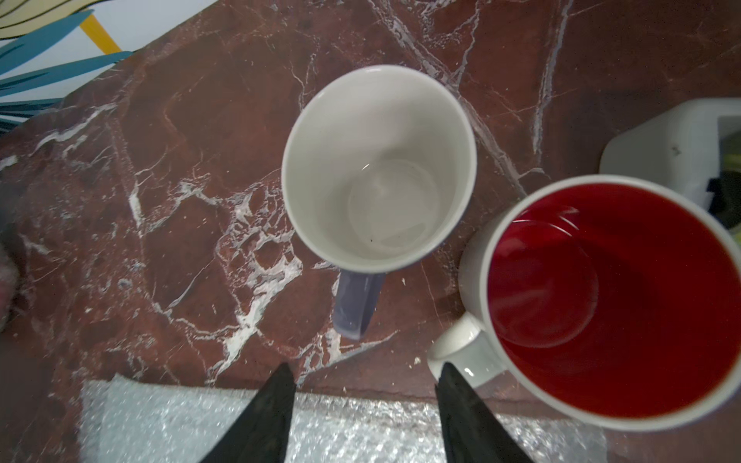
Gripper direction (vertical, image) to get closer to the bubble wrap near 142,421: down.
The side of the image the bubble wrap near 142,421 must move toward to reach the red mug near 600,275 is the right.
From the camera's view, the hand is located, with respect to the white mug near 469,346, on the left.
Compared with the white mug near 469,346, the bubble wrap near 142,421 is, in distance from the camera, farther.
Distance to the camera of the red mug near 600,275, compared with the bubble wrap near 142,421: closer.
